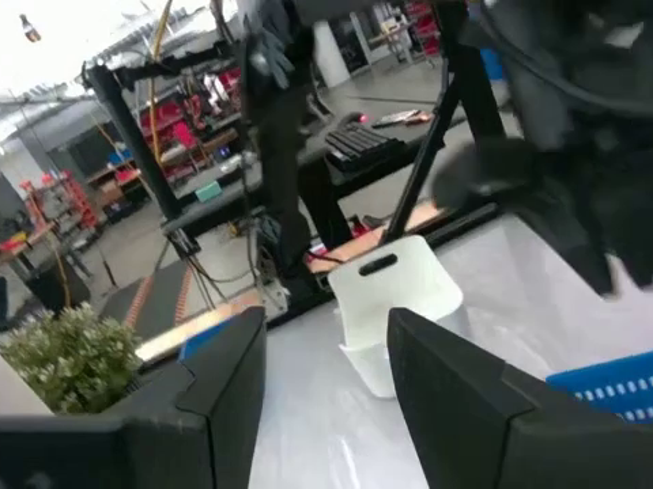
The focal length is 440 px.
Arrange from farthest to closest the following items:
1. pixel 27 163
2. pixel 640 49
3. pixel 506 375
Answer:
pixel 27 163, pixel 640 49, pixel 506 375

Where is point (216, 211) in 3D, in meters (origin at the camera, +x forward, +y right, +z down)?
(1.023, -0.260, -0.078)

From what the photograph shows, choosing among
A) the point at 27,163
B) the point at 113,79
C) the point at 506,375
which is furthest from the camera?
the point at 27,163

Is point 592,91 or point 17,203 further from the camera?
point 17,203

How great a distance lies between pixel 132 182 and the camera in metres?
4.364

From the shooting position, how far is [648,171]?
0.887ft

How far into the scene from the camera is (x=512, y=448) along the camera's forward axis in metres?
0.059

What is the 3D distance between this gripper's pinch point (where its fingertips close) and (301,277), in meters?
0.591

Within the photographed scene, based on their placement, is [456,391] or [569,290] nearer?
[456,391]

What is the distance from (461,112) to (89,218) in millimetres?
4360

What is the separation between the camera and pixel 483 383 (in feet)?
0.226

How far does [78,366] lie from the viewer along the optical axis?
0.463 meters

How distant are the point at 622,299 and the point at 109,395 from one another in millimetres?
579

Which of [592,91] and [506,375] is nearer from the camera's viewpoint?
[506,375]

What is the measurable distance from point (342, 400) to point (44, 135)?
175.24 inches

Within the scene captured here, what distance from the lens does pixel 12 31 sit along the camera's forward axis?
3.345m

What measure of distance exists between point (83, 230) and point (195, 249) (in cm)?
372.1

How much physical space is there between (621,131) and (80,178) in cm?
467.6

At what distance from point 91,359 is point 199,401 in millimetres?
496

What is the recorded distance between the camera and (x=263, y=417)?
55.8 centimetres

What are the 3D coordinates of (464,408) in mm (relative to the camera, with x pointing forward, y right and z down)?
(71, 21, 26)

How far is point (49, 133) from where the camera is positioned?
3908 millimetres

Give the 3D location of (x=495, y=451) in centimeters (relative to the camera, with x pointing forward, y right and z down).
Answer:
(6.3, 2.3, 2.9)

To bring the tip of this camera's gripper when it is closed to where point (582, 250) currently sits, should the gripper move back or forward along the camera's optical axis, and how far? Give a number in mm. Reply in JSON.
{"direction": "forward", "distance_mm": 167}

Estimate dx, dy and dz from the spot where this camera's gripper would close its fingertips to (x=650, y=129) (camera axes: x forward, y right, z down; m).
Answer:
(0.149, 0.178, -0.084)

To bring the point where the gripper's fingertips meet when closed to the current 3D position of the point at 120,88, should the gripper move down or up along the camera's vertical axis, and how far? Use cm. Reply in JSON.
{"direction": "up", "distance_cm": 35.2}

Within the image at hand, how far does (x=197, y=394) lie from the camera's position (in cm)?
6.2
